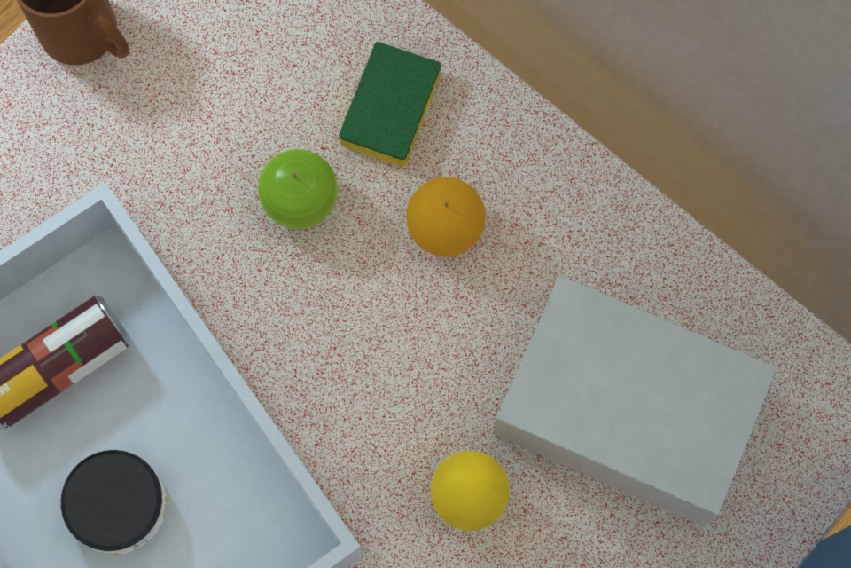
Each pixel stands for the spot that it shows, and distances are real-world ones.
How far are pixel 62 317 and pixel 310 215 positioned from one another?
23.0cm

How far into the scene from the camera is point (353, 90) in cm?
156.9

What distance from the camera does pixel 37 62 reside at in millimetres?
1576

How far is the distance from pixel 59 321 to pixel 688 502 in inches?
21.63

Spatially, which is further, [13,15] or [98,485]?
[13,15]

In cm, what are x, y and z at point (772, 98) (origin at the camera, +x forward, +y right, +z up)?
(134.5, 27.2, 14.6)

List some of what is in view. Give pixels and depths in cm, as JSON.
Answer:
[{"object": "box", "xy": [635, 401], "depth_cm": 141.9}, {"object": "ball", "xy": [470, 490], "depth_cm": 140.7}]

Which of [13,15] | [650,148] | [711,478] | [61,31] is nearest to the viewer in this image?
[711,478]

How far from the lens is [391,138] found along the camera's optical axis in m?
1.531

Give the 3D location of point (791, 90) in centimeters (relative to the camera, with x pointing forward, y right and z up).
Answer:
(131.3, 28.0, 14.7)

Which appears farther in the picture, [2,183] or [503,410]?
[2,183]

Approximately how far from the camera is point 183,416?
1487 mm

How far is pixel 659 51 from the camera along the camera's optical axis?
1429 mm

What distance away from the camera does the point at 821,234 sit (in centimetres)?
148.9

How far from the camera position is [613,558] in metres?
1.459

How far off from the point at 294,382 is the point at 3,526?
0.904 feet

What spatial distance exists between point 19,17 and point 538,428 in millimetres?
1377

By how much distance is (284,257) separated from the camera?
5.012ft
